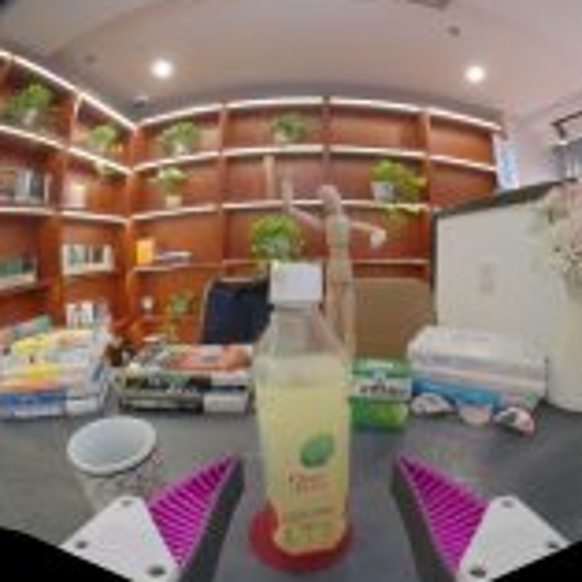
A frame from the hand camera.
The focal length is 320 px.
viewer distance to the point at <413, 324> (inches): 46.2
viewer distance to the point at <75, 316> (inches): 74.5
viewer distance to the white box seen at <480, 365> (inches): 16.6
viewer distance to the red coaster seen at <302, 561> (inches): 7.1
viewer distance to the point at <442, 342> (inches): 19.5
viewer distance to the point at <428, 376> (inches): 18.5
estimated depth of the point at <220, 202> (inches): 92.5
